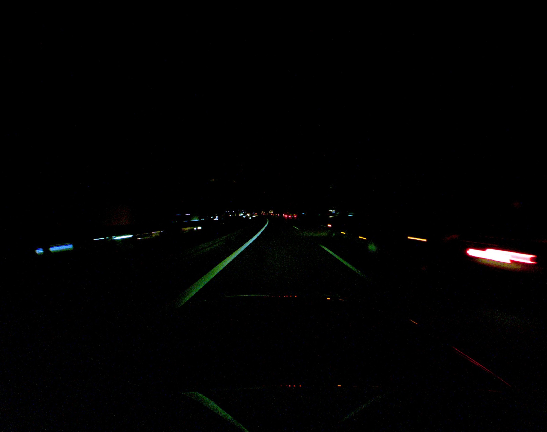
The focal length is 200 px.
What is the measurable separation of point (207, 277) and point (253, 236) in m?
9.95

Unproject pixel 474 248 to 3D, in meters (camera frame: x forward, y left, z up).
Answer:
(3.04, -2.93, -0.49)

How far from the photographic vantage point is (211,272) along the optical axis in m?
5.62

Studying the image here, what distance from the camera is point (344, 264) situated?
619cm

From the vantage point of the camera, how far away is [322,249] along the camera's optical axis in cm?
908

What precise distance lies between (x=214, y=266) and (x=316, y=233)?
1153 centimetres

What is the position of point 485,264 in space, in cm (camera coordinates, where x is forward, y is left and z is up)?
(290, -295, -69)

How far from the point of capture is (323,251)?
28.3 feet

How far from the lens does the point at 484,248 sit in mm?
2912

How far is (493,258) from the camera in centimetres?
290

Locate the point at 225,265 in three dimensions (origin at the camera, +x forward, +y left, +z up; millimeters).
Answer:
(6447, 1644, -1567)

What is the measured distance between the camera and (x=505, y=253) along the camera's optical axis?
2685 millimetres

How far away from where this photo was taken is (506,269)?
9.59 ft

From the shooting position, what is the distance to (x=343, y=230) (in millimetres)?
9246
